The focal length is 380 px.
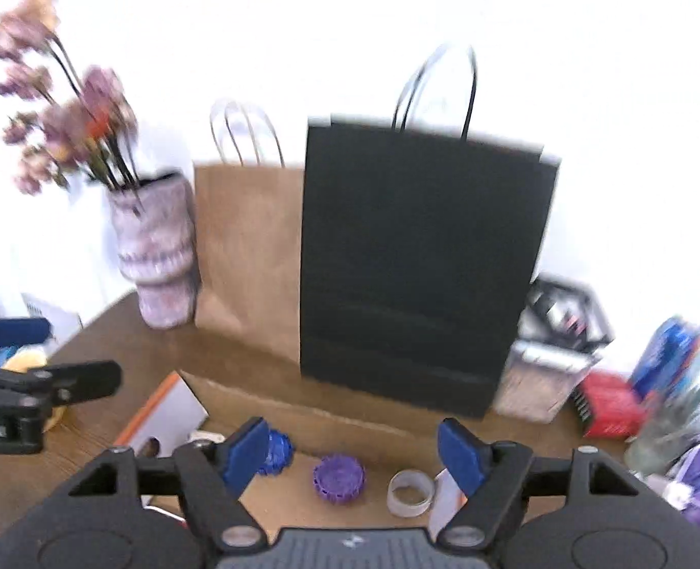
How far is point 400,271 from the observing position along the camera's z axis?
400 mm

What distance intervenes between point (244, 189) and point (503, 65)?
0.355 metres

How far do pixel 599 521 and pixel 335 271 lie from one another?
0.389 meters

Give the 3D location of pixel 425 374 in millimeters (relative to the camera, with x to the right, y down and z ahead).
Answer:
(91, 107, 444)

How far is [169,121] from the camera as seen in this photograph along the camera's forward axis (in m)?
0.521

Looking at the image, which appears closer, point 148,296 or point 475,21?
point 475,21

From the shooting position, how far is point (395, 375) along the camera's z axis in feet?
1.503

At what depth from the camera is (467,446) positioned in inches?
3.97

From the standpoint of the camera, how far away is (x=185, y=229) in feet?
1.786

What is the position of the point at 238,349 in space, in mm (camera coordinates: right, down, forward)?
(-168, 95, 547)

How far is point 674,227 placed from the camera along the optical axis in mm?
353

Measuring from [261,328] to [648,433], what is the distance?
563mm

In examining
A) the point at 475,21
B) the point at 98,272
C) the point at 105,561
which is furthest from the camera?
the point at 98,272

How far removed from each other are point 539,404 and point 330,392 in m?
0.276

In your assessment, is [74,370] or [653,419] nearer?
[74,370]

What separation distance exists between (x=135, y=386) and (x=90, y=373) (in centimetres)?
38.3

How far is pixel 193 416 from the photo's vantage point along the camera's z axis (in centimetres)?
39.9

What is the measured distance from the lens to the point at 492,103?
384mm

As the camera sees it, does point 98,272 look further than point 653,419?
Yes

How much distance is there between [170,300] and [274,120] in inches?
12.74

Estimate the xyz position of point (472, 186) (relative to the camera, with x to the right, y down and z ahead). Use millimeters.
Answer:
(113, -94, 336)

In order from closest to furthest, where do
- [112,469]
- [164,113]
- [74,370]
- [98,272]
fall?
[112,469], [74,370], [164,113], [98,272]

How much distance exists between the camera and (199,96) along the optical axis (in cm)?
48.8
